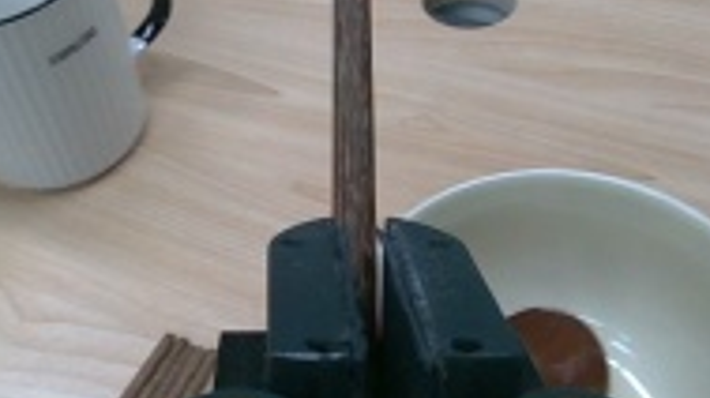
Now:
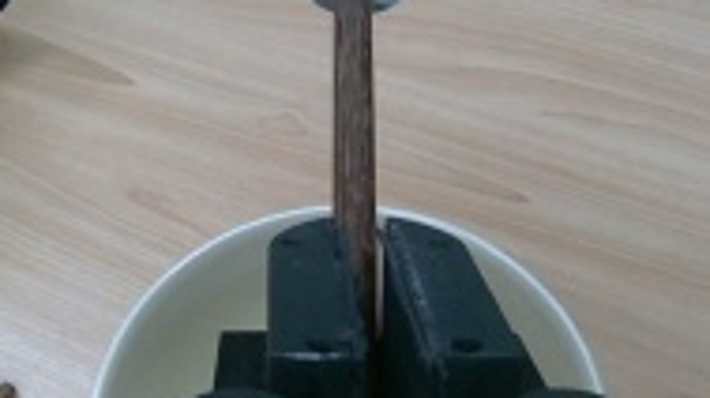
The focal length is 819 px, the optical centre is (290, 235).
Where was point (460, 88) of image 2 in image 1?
[578, 86]
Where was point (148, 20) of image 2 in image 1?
[283, 40]
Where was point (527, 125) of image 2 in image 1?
[645, 116]
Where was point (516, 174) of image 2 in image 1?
[642, 158]
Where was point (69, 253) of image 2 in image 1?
[247, 239]
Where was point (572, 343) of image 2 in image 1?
out of view
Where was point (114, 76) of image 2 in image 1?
[261, 89]
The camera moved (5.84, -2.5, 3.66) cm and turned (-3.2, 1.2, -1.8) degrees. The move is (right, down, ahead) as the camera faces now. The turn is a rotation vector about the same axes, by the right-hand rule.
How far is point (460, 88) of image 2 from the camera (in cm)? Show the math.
Match in image 1: (578, 86)
Lens distortion: small
Corrected for the turn = (578, 86) rotated by (3.2, -1.2, 1.8) degrees = (567, 48)
Parallax in x = 567 - 460 = 107 px
Pixels from centre = 567 - 290 = 277 px
Depth = (focal length * move right - pixels from centre * move ahead) / parallax = (819 * 5.84 - 277 * 3.66) / 107 = (4782.96 - 1013.82) / 107 = 3769.14 / 107 = 35.2 cm
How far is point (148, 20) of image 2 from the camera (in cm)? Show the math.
Match in image 1: (283, 40)
Lens distortion: small
Corrected for the turn = (283, 40) rotated by (3.2, -1.2, 1.8) degrees = (273, -10)
Parallax in x = 273 - 148 = 125 px
Pixels from centre = 273 - 290 = -17 px
Depth = (focal length * move right - pixels from centre * move ahead) / parallax = (819 * 5.84 - (-17) * 3.66) / 125 = (4782.96 - (-62.22)) / 125 = 4845.18 / 125 = 38.8 cm
